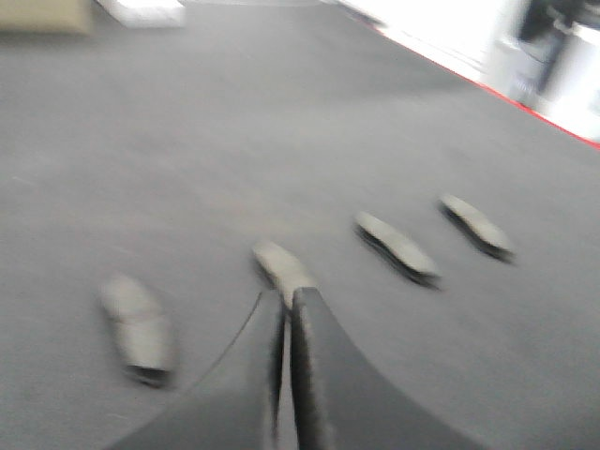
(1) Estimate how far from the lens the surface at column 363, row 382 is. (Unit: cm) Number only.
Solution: 7.9
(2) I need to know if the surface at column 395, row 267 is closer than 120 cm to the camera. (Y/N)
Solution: Y
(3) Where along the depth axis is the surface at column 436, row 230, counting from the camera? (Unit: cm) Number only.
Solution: 54.5
